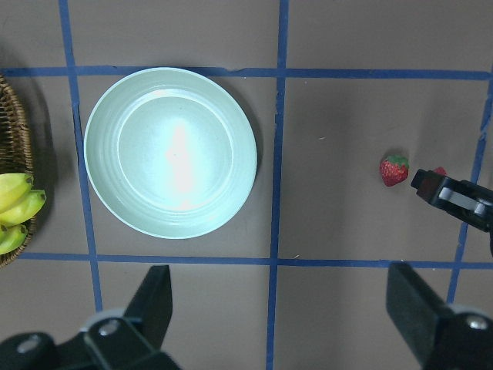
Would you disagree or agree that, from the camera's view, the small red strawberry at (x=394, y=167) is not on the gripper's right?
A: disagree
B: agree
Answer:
A
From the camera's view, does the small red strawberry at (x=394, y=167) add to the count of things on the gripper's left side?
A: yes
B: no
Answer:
B
